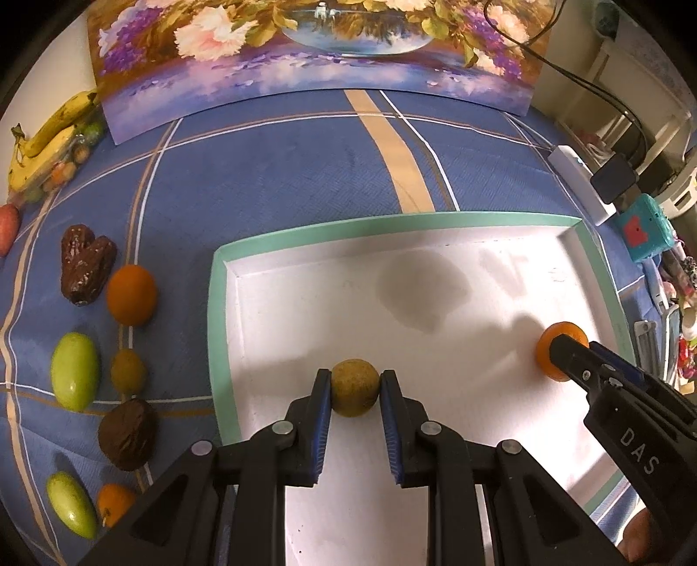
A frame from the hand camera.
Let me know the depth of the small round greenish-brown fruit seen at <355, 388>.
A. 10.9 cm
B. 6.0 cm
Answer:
A. 10.9 cm
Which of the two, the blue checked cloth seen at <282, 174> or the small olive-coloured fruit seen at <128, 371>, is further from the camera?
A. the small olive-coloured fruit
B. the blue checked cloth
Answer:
B. the blue checked cloth
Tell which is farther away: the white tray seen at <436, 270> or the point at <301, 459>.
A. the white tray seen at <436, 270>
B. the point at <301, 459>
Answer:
A. the white tray seen at <436, 270>
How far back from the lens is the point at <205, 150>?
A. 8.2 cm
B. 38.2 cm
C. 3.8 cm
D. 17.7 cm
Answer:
D. 17.7 cm
